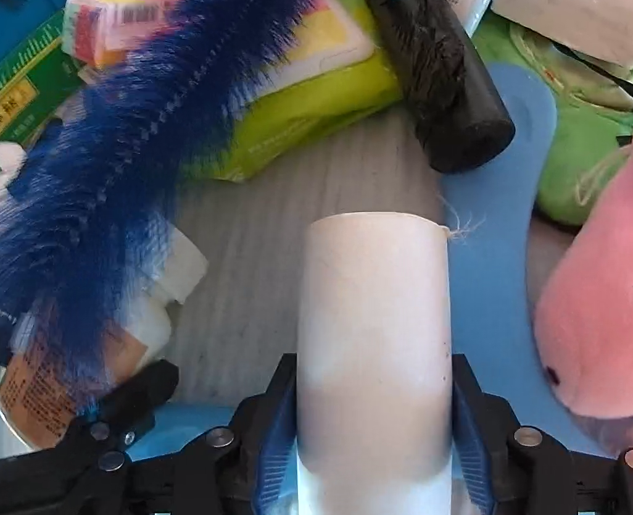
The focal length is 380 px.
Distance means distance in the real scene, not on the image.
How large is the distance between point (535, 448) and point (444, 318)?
0.044 metres

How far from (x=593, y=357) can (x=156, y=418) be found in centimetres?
16.2

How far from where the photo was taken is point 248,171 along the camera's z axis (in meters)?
0.169

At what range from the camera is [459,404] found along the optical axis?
0.284ft

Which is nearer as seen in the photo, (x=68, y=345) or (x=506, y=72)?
(x=68, y=345)

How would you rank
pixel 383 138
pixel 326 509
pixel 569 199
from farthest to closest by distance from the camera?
pixel 383 138 > pixel 569 199 > pixel 326 509

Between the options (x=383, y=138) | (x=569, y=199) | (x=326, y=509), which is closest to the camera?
(x=326, y=509)

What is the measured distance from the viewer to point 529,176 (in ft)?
0.426

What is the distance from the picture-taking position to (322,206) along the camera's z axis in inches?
6.42

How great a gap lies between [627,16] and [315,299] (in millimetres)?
198

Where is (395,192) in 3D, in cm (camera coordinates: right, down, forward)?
(3.3, -2.8, 15.9)

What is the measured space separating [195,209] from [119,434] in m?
0.112

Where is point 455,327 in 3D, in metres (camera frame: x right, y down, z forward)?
(0.048, 0.025, 0.124)

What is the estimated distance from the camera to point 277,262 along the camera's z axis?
0.159m

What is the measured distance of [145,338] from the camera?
132mm

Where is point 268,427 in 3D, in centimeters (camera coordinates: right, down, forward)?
(-1.2, 3.9, 8.1)

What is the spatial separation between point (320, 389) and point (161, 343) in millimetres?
84

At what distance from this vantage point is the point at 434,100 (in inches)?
4.86

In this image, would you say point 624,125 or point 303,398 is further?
point 624,125

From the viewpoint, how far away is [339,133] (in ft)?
0.572

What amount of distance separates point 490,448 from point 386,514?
0.034 m

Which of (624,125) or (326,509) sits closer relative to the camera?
(326,509)

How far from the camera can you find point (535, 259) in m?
0.137
